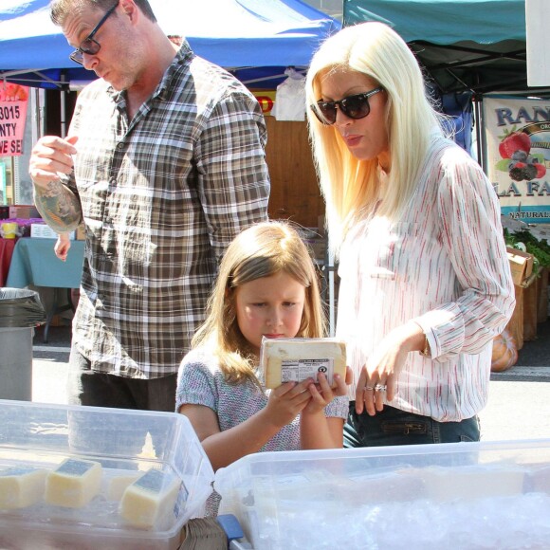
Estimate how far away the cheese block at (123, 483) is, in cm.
110.8
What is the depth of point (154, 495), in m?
1.044
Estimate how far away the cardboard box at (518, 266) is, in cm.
633.2
